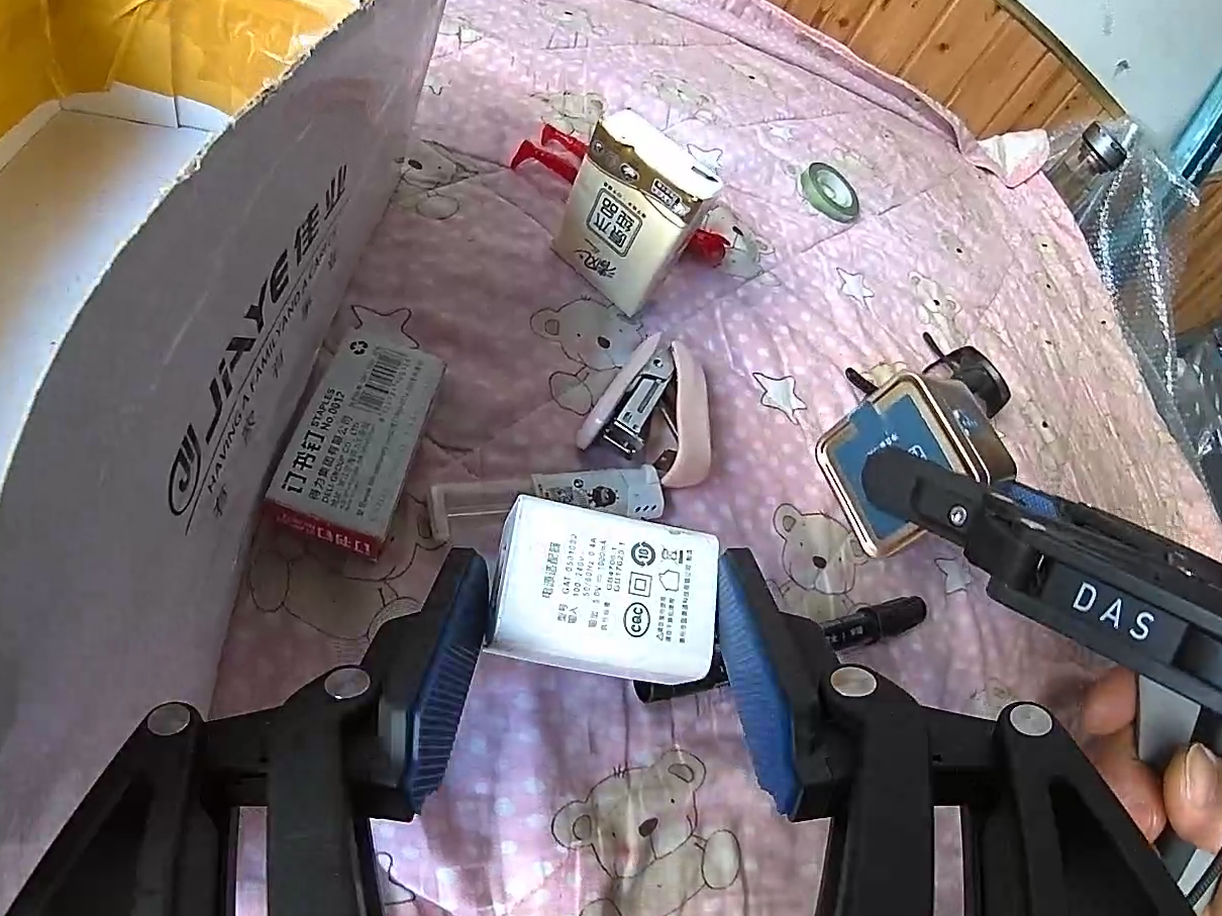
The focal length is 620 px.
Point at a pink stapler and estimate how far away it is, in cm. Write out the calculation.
Location: (651, 413)
Edges: (609, 385), (709, 431)
Size in pixels = √((709 − 609)² + (431 − 385)²) = 110 px
Physical size ≈ 4.0 cm
Distance from the camera = focal length × physical size ÷ size in pixels = 620 × 4.0 ÷ 110 = 22.5 cm
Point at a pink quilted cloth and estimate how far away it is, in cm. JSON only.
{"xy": [601, 864], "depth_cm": 14.4}
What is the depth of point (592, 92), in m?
0.37
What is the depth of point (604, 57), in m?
0.42
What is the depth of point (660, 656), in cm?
10.8
